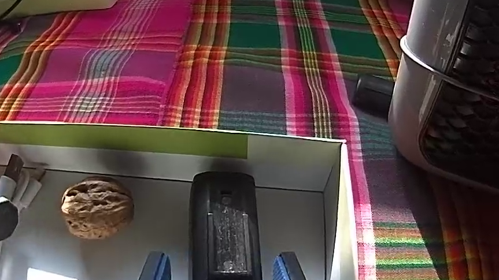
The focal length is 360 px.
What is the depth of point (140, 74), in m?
0.215
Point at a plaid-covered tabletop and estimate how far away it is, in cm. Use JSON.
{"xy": [267, 56], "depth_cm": 22.5}
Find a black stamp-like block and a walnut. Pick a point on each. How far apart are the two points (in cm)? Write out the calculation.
Black stamp-like block: pixel (225, 241), depth ≈ 12.4 cm
Walnut: pixel (97, 211), depth ≈ 13.2 cm
Gap across the image ≈ 5.0 cm
Depth gap = 13.2 - 12.4 = 0.8 cm
Distance = √(gap across the image² + depth gap²) = √(5.0² + 0.8²) = 5.1 cm
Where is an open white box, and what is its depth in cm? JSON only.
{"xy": [340, 201], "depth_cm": 12.5}
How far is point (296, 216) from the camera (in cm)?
15.0
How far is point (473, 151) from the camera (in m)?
0.130
